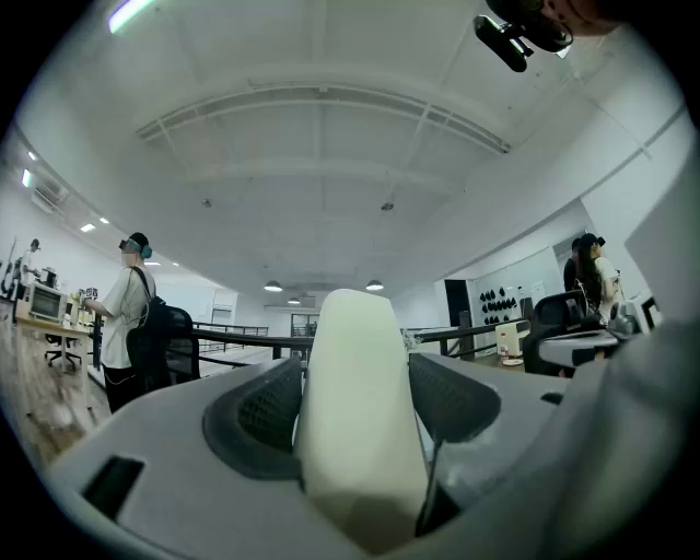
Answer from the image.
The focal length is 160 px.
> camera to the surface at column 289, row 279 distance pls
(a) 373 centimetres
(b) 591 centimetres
b
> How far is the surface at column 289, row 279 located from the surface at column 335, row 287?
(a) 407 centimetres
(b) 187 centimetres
b
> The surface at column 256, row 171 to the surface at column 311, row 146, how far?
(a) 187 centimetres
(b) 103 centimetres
b
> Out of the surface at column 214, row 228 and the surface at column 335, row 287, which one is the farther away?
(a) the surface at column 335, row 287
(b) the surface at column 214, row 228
a
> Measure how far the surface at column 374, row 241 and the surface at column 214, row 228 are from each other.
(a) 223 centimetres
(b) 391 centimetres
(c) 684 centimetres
b
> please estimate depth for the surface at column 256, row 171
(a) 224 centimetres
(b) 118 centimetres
a
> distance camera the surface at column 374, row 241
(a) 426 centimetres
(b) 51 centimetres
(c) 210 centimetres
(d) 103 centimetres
a
